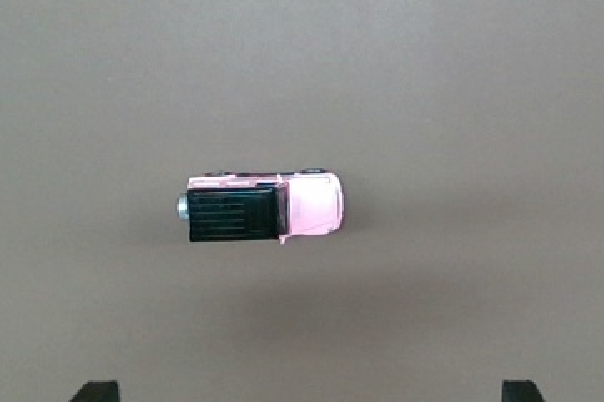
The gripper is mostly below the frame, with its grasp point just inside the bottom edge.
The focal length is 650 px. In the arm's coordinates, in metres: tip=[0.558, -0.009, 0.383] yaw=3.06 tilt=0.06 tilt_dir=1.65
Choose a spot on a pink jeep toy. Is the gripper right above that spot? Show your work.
Pink jeep toy: pixel (227, 207)
Going straight down, the gripper lands at: (337, 155)
Offset right in the picture: about -0.085 m
Offset up in the picture: about -0.030 m
Picture right, in the arm's axes = (cos(yaw), sin(yaw)) = (cos(3.06), sin(3.06)) = (-0.997, 0.082)
Picture up, in the arm's axes = (-sin(yaw), cos(yaw)) = (-0.082, -0.997)
Move = offset right * picture right + offset up * picture up = -0.085 * (-0.997, 0.082) + (-0.030) * (-0.082, -0.997) = (0.087, 0.023) m
Goal = tip + move = (0.558, -0.009) + (0.087, 0.023) = (0.645, 0.014) m
Distance to move = sqrt(0.087^2 + 0.023^2) = 0.090 m
Lined up (within 0.02 m)? 0.090 >= 0.02, so no
